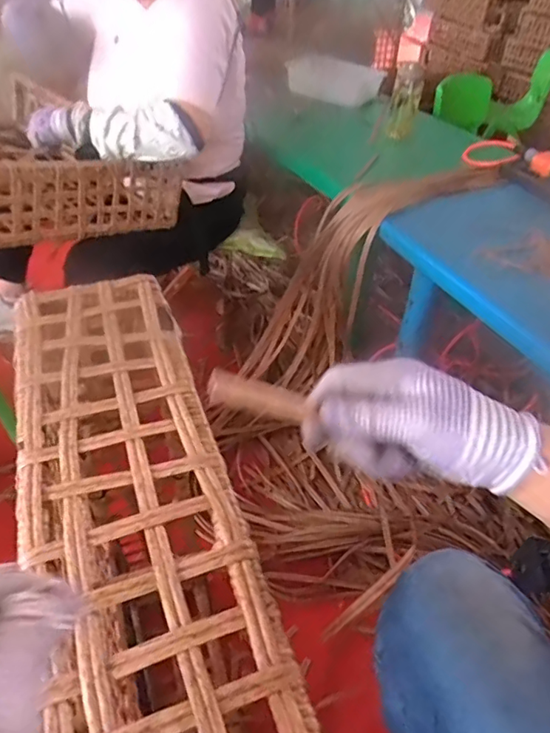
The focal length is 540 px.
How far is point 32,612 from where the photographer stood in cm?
20.3

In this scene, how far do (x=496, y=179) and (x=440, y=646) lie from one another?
39.49 inches

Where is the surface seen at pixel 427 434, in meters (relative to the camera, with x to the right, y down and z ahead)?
(0.089, 0.039, 0.314)

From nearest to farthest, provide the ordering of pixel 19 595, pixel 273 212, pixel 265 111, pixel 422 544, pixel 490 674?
pixel 19 595, pixel 490 674, pixel 422 544, pixel 265 111, pixel 273 212

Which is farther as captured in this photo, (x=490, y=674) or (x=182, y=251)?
(x=182, y=251)

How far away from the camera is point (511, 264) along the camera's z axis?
3.065ft

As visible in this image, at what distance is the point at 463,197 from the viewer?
3.856ft

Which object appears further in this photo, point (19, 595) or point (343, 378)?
point (343, 378)

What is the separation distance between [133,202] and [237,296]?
646mm

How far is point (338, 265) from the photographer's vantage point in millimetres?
1182

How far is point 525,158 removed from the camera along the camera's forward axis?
1.230 metres

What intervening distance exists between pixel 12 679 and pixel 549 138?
2886mm

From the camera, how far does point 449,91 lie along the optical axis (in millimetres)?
1716

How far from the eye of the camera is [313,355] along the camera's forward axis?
51.39 inches

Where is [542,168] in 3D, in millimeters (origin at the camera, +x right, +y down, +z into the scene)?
(571, -423, 1155)

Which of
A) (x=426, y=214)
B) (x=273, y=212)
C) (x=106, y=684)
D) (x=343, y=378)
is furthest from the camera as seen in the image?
(x=273, y=212)

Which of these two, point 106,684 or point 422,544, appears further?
point 422,544

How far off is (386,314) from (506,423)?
142.3 centimetres

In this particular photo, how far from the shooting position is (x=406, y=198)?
1193 mm

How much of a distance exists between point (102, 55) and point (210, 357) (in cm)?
72.8

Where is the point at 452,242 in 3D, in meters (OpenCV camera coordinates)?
(0.392, -0.273, 1.190)

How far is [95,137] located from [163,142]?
120 mm

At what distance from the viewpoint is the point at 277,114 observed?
5.372ft
